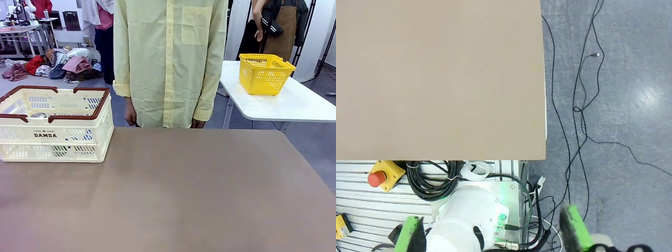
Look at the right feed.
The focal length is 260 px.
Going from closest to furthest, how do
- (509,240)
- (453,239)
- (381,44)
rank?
(453,239), (381,44), (509,240)

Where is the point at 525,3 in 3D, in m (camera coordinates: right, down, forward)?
(0.040, -0.230, 0.447)

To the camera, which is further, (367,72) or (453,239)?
(367,72)

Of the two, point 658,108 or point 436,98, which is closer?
point 436,98

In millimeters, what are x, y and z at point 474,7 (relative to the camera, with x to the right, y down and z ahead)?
(-54, -227, 458)

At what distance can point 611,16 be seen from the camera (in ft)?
4.036

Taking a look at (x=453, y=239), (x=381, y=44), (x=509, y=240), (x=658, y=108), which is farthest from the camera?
(x=658, y=108)

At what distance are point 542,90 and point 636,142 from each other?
1065 mm

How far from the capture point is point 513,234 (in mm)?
613

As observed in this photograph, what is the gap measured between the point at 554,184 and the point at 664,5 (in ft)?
4.036

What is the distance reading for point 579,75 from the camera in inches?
50.84

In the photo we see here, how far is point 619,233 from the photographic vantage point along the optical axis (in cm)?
135.5

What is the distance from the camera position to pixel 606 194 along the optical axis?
134.0cm

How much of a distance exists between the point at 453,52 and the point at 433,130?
6.21 inches

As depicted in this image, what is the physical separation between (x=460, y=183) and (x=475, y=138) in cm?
19.3

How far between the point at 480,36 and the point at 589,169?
108.5cm

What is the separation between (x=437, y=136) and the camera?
501mm

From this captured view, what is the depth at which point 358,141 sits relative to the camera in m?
0.526

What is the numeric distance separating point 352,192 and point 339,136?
0.892 ft

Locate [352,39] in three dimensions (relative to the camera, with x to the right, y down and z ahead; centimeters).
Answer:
(-34.1, -20.4, 49.5)

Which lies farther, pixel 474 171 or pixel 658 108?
pixel 658 108

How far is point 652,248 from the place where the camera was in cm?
133.5

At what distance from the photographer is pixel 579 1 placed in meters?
1.242
